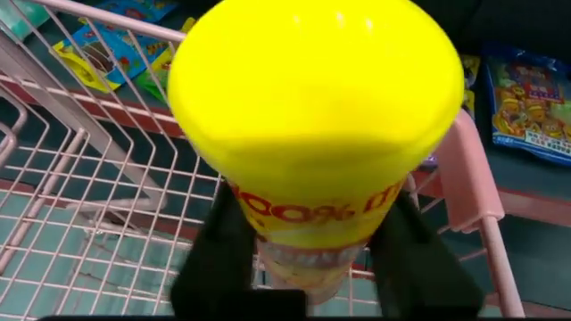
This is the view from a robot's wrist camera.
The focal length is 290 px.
Pixel (x=535, y=96) sits 18.4 inches from the camera.
Pixel (x=498, y=209) appears at a camera distance of 5.9 inches.
From where the picture was taken, pixel (x=554, y=23) is about 19.5 inches away.
The image puts pixel (x=490, y=135) at a depth of 17.5 inches.
The distance from the camera to pixel (x=485, y=112) comes out to 18.3 inches.
Seen from the camera, pixel (x=537, y=186) lies at a depth of 16.4 inches.
Pixel (x=528, y=209) lies at a distance from pixel (x=490, y=135) of about 4.8 inches.
